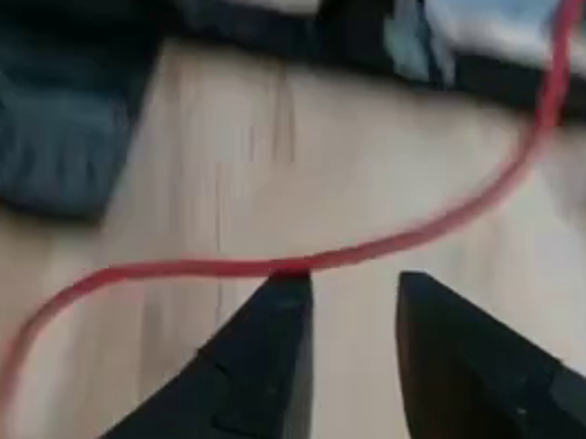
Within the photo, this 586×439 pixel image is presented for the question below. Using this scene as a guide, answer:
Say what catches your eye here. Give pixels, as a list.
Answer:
- cord [465, 205]

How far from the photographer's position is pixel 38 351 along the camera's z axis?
0.289 meters

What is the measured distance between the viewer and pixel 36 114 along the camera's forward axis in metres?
0.369

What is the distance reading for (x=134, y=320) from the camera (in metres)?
0.314

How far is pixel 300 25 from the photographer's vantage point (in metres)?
0.539

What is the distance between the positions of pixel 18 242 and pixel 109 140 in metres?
0.074

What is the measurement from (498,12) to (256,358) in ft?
5.530

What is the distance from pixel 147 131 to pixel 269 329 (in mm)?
350

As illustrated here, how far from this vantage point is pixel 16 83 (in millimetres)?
389

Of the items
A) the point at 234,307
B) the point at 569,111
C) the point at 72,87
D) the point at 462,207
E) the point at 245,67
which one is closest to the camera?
the point at 234,307

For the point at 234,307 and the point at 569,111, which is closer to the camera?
the point at 234,307

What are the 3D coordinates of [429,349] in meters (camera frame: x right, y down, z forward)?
(0.016, 0.015, 0.087)

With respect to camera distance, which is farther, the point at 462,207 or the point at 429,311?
the point at 462,207

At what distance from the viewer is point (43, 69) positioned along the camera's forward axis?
1.402 feet

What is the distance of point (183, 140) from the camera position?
420 millimetres

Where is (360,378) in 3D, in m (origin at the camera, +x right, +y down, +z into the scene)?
(0.030, 0.070, 0.325)

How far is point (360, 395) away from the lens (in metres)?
0.317

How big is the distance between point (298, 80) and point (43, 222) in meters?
0.231
